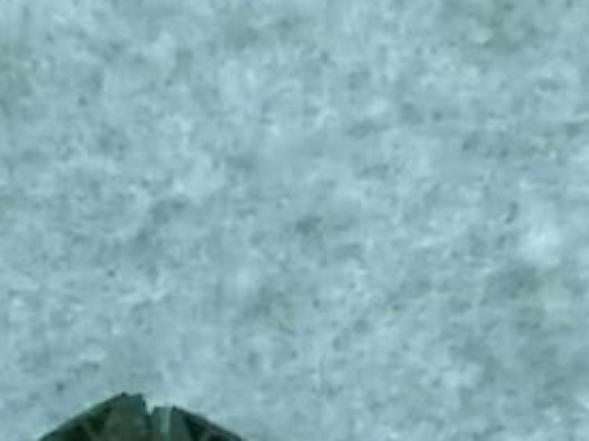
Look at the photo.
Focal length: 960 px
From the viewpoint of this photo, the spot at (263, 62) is 13.0 cm away.
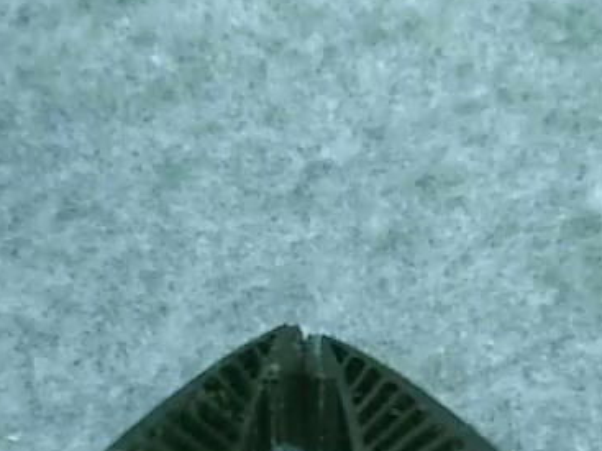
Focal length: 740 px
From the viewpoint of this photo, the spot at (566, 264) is 12.4 cm away.
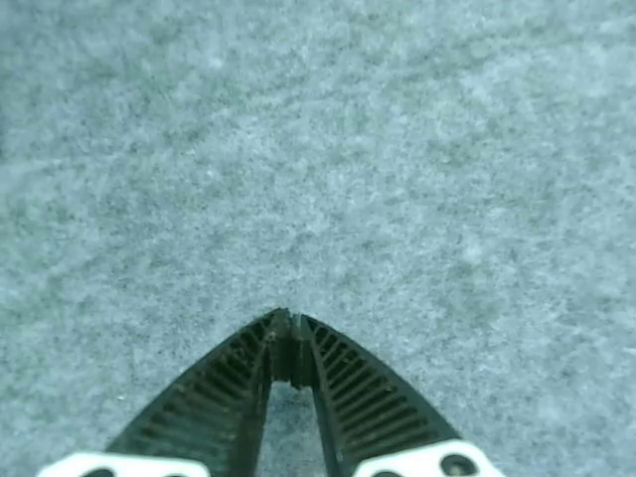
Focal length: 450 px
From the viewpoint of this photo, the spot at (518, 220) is 12.9 cm away.
